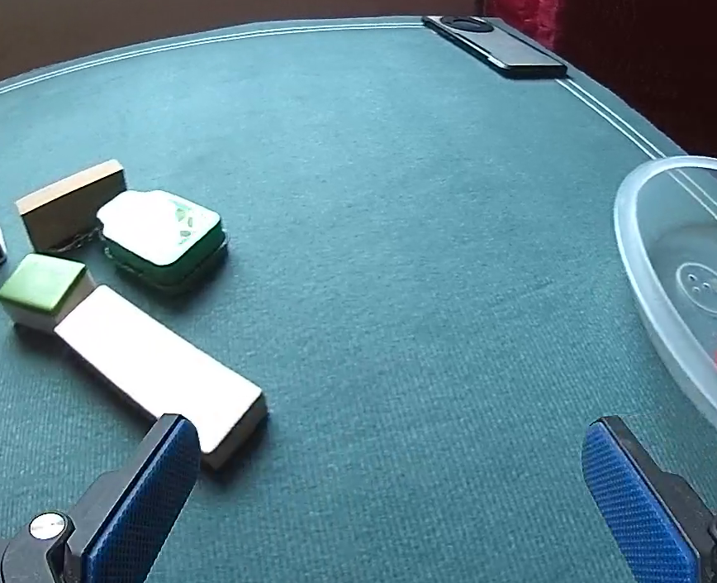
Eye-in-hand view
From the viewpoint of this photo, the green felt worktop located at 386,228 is 24.9 cm away.
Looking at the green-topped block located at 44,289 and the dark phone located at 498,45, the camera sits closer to the green-topped block.
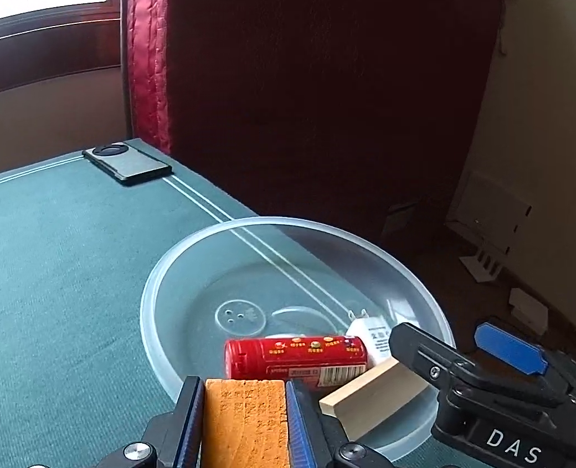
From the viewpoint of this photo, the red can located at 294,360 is 19.0 cm away.
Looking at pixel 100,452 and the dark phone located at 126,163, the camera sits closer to pixel 100,452.
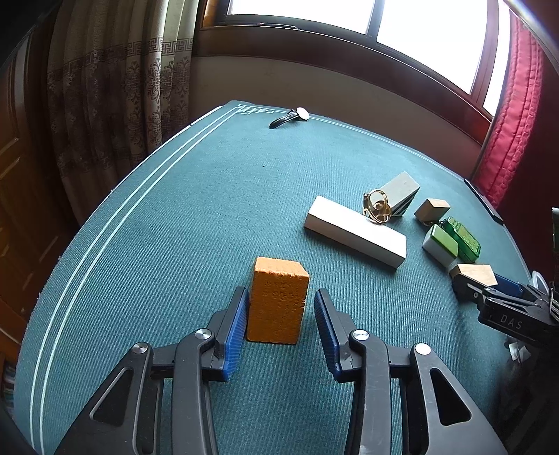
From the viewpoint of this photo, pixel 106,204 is 15.7 cm away.
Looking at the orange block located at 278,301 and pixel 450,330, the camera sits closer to the orange block located at 278,301.
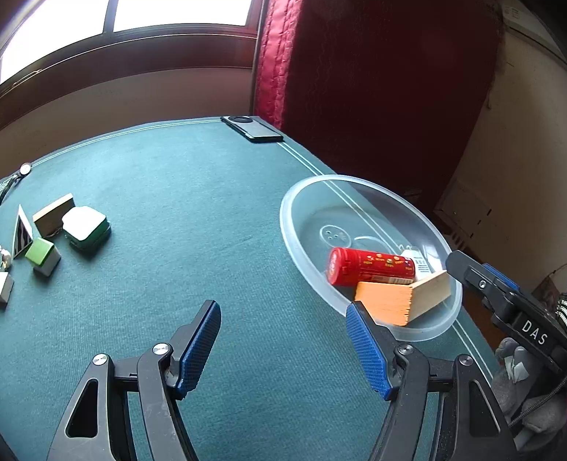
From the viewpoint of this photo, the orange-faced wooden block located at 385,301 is 15.4 cm away.
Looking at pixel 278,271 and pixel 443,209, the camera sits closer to pixel 278,271.
